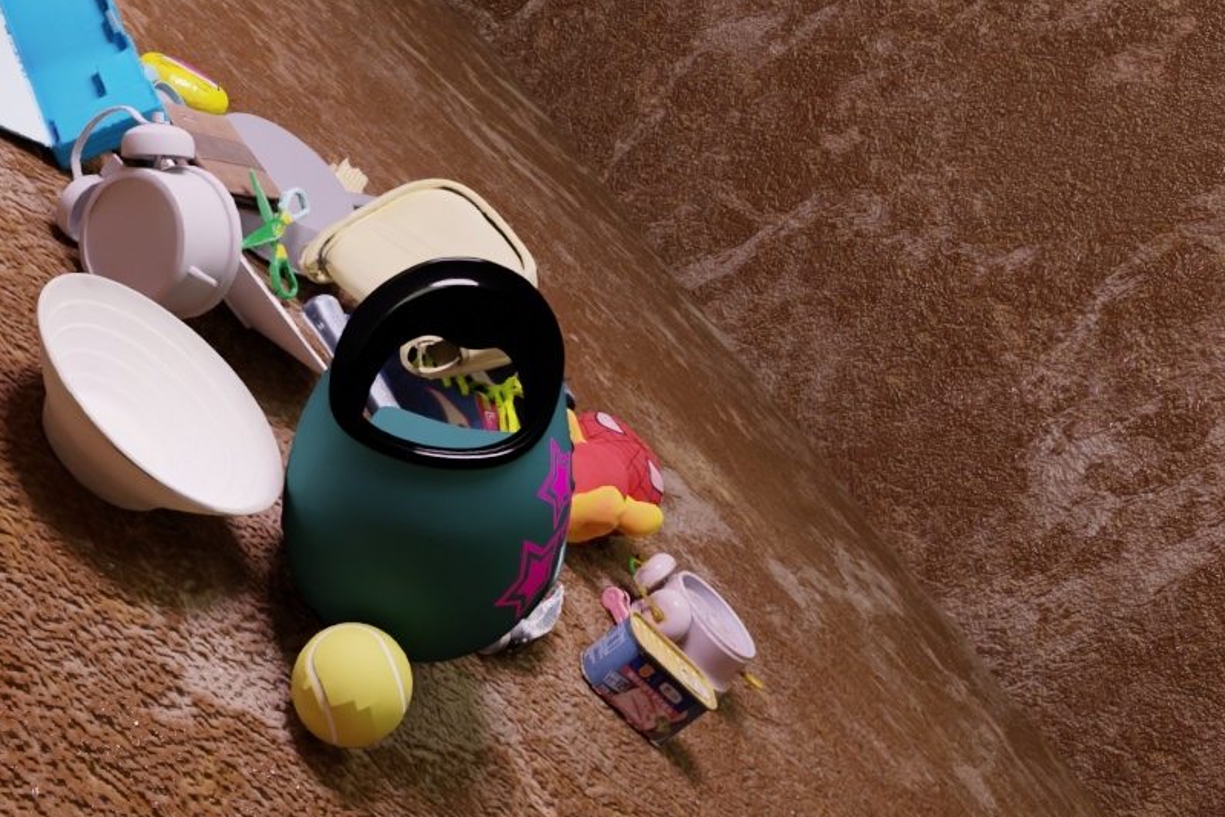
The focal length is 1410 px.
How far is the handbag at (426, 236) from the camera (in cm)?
122.3
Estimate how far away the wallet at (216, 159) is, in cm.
117.9
